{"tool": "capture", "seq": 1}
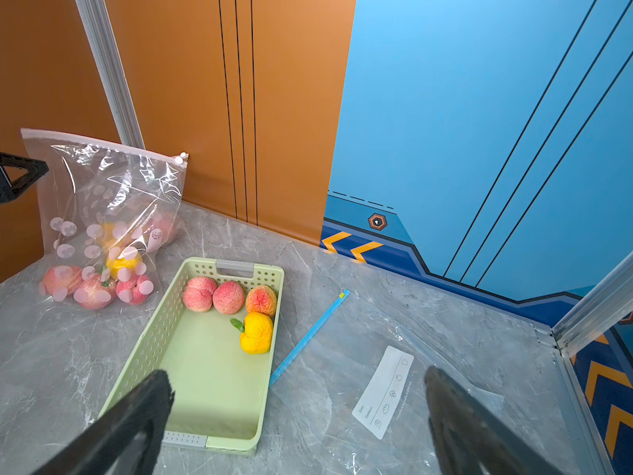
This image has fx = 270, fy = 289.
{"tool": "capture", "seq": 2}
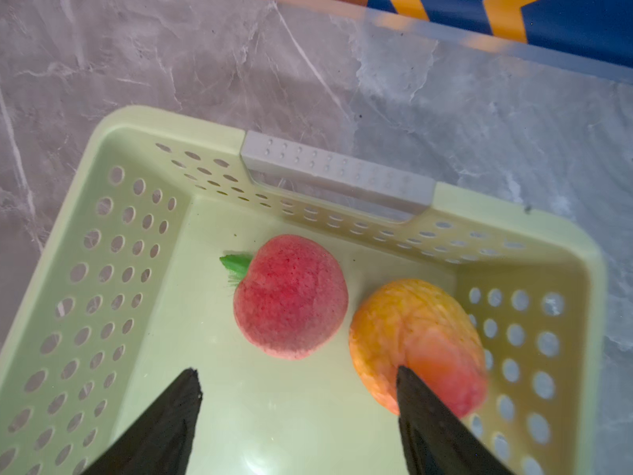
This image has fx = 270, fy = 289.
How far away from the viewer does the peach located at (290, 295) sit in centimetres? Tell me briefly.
Depth: 12.3 centimetres.
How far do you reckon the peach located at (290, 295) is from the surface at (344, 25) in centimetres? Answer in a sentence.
They're about 20.7 centimetres apart.
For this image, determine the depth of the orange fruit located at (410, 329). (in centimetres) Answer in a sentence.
It's roughly 12.2 centimetres from the lens.
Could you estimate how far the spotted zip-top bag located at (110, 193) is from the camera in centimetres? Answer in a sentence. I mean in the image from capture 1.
I'd estimate 47.0 centimetres.
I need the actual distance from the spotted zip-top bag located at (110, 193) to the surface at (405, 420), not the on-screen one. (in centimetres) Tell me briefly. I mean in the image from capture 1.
Estimated: 63.6 centimetres.
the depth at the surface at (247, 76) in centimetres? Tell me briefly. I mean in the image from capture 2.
Roughly 20.4 centimetres.
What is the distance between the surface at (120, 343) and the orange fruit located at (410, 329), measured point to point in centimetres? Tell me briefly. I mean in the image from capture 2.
Approximately 15.9 centimetres.
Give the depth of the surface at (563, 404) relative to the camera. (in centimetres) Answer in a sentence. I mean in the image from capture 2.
It's 10.5 centimetres away.
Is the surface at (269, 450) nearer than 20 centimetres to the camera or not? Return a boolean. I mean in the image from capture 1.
False
